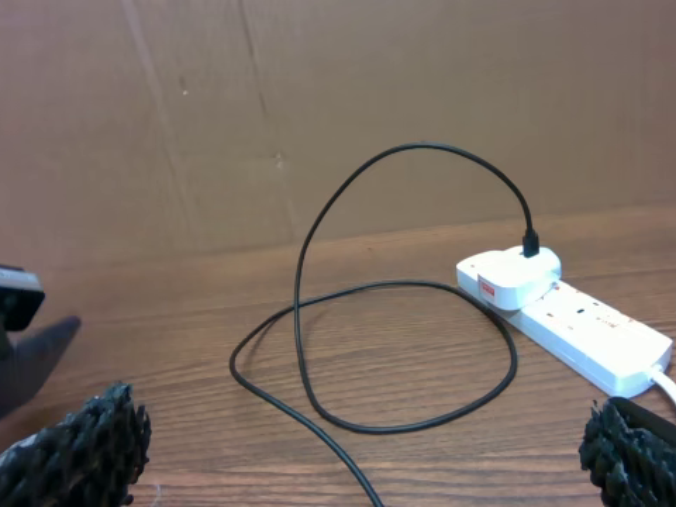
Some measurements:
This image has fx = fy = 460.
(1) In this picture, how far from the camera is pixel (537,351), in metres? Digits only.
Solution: 0.362
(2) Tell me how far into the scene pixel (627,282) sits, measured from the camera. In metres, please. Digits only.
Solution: 0.420
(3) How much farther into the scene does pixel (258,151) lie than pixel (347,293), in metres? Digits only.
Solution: 0.111
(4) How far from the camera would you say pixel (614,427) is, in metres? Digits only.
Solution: 0.086
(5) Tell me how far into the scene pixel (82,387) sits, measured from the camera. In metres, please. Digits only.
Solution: 0.444
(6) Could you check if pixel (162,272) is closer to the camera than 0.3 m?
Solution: no
